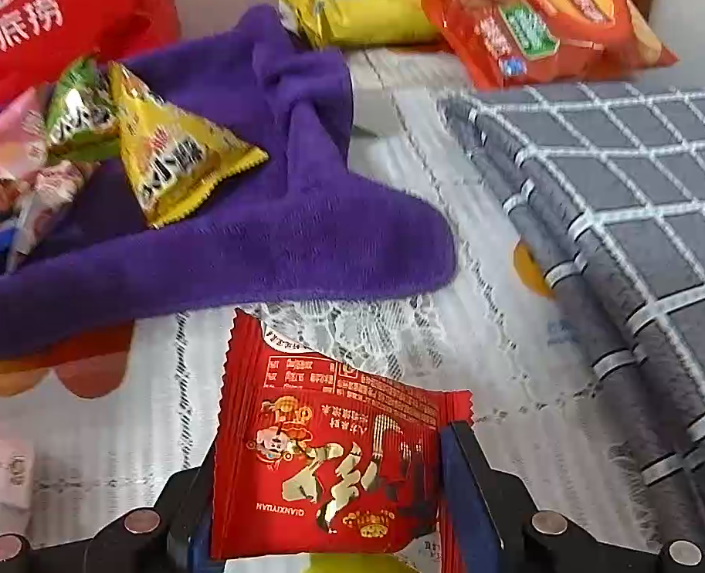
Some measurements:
Operator: Estimate how far from the lens pixel column 151, row 272 is.
Robot: 6.8 in
Operator: distance camera pixel column 637, row 543
Robot: 4.7 in
Operator: Out of pixel column 113, row 66 and pixel column 98, row 142, which is closer in?
Robot: pixel column 113, row 66
Operator: At what distance from the camera does pixel column 557, row 425 appear?
Robot: 5.8 in
